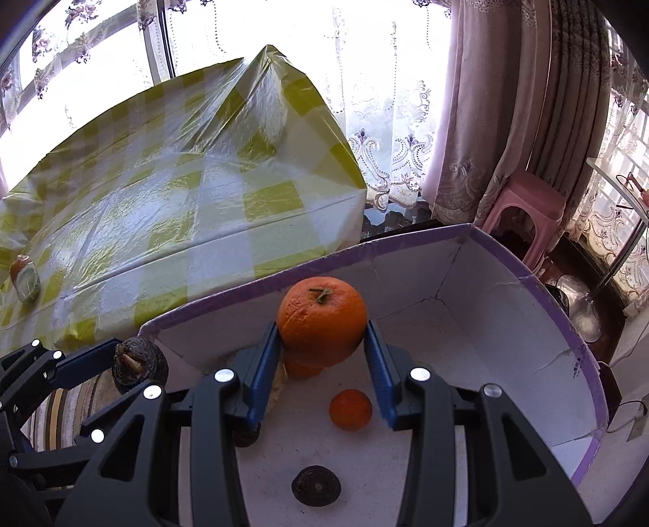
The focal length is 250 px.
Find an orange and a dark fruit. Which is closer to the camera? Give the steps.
Orange: at (323, 313), depth ≈ 10.3 cm
Dark fruit: at (244, 438), depth ≈ 17.5 cm
Depths: 10.3 < 17.5
Answer: orange
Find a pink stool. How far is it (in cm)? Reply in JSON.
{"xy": [526, 191], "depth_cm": 68.5}
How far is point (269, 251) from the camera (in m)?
0.20
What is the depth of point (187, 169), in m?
0.33
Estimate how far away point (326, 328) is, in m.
0.10
